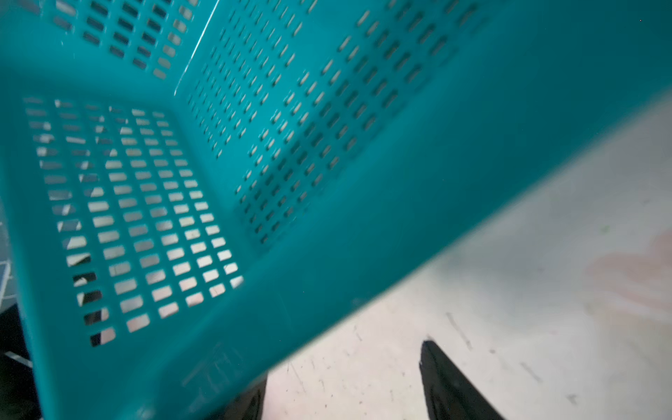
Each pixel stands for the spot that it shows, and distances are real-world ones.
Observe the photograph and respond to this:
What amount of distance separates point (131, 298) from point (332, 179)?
0.403ft

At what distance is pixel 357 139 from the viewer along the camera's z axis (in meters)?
0.126

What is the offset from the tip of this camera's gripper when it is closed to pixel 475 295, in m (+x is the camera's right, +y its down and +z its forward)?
(0.066, -0.014, 0.019)

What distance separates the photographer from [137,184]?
0.158 metres

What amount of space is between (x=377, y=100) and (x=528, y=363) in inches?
5.27

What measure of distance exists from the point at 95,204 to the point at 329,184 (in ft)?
0.462

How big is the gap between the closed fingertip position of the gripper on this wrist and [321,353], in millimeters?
74

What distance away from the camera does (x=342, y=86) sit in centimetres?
13.1

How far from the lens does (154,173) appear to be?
16.8 centimetres

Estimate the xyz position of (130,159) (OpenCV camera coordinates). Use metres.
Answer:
(-0.145, -0.036, 0.166)

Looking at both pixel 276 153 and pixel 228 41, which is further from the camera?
pixel 228 41

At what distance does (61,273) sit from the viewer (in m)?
0.116

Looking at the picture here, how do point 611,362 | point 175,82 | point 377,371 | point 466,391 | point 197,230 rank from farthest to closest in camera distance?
point 175,82 > point 197,230 > point 377,371 > point 611,362 > point 466,391

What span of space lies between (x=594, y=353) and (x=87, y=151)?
28.9 cm

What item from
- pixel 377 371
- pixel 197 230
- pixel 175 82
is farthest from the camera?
pixel 175 82

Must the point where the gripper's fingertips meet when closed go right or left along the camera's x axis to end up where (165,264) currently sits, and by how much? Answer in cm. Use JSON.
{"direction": "left", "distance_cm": 10.4}

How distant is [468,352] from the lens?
11.6 centimetres

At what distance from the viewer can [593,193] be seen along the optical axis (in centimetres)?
9.3

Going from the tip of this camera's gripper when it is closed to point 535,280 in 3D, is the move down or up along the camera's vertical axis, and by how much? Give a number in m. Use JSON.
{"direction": "up", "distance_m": 0.024}

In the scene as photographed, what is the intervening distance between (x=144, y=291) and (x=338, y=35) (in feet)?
0.559

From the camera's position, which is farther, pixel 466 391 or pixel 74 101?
pixel 74 101

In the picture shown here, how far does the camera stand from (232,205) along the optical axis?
0.174m

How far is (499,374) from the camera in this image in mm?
110

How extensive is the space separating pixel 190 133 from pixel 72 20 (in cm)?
8.6

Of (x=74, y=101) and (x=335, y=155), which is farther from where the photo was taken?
(x=74, y=101)

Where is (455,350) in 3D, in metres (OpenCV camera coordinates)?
(0.060, 0.064, 0.119)

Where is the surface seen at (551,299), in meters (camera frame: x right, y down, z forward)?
(0.092, 0.034, 0.100)
